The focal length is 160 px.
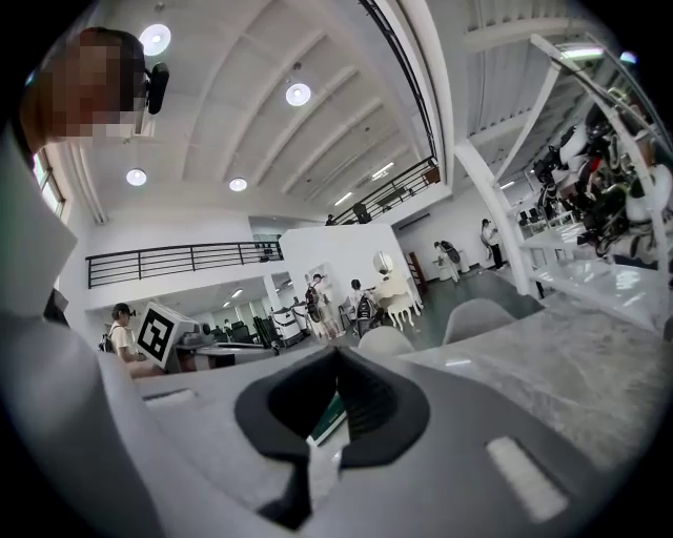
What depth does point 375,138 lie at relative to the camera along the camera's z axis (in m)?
5.490

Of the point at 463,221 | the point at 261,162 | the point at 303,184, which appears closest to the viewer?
the point at 463,221

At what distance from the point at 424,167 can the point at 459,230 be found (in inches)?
96.16

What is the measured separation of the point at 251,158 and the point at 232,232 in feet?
9.455

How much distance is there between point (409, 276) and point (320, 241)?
276.2 cm

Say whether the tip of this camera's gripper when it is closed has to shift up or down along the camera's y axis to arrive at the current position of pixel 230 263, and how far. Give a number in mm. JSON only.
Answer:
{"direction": "up", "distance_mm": 212}

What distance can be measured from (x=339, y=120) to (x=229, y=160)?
13.435ft

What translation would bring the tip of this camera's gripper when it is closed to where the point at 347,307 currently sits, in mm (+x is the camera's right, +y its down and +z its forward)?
(300, 1069, 4320)

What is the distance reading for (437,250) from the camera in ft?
15.643

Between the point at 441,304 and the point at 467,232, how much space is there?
3211 mm

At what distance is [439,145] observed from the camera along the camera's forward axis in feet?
6.961

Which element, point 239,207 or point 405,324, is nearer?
point 405,324

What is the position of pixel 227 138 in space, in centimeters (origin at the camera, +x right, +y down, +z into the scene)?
(-346.0, -410.9, 355.8)

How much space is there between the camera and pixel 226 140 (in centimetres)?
360.8

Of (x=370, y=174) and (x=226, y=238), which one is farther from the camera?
(x=370, y=174)

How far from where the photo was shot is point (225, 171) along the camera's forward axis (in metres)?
4.577

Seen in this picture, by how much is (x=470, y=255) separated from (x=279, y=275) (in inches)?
278.15

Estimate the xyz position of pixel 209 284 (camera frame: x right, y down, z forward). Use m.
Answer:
(-3.777, 0.482, 3.951)

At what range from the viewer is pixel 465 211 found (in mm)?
4375

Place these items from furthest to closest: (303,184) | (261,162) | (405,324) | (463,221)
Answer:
(303,184)
(261,162)
(463,221)
(405,324)

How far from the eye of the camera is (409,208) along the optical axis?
4574 mm

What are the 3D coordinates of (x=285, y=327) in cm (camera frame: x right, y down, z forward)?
(-150.2, 172.6, 432.6)

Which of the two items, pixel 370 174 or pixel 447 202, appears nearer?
pixel 447 202

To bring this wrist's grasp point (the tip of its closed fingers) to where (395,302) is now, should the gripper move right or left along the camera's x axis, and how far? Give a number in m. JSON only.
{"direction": "right", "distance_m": 1.250}

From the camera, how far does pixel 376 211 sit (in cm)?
576.5

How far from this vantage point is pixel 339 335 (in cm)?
407.1

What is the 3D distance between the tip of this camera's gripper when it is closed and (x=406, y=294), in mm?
3370
